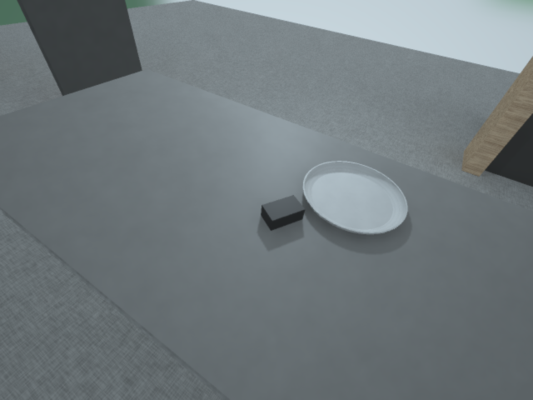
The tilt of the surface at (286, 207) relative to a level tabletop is 0°.
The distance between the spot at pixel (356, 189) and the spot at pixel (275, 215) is 205 mm.
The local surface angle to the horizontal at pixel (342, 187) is 0°.
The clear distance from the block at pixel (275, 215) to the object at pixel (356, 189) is 20 mm.
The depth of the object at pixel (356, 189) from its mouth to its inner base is 16 mm.
